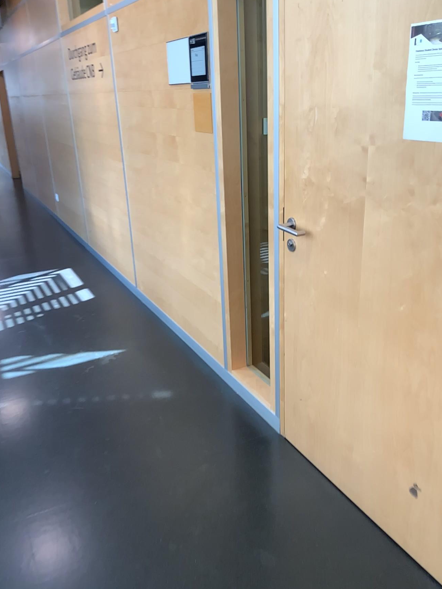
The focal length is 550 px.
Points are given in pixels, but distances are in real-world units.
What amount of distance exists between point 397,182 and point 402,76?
0.29 m

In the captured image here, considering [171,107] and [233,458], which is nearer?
[233,458]

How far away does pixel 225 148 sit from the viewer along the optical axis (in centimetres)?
263

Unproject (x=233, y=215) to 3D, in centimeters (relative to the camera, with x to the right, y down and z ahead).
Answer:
(6, -40, 273)

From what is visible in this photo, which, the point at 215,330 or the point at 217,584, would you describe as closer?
the point at 217,584

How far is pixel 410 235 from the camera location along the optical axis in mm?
1607

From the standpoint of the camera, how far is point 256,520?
6.83 feet

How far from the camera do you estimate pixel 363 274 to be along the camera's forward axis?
1.84 meters

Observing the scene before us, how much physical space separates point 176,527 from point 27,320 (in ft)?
8.12

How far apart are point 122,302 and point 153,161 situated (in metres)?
1.33

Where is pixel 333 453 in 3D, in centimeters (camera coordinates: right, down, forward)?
(46, 65, 222)

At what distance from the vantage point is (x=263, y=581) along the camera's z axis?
71.6 inches

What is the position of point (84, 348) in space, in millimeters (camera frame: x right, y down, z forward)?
(-885, 350, 3548)

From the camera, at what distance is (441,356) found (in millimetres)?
1594

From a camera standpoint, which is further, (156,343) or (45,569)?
(156,343)

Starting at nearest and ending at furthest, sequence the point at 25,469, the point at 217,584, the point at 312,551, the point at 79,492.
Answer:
1. the point at 217,584
2. the point at 312,551
3. the point at 79,492
4. the point at 25,469

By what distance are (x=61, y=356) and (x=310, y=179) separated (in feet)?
6.99

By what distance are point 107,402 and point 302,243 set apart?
1.44 meters

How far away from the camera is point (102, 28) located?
13.1 ft

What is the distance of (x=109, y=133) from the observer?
168 inches

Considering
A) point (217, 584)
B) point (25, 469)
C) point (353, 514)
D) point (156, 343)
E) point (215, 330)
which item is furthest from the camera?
point (156, 343)

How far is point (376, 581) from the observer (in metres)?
1.81

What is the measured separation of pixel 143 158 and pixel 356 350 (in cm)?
223
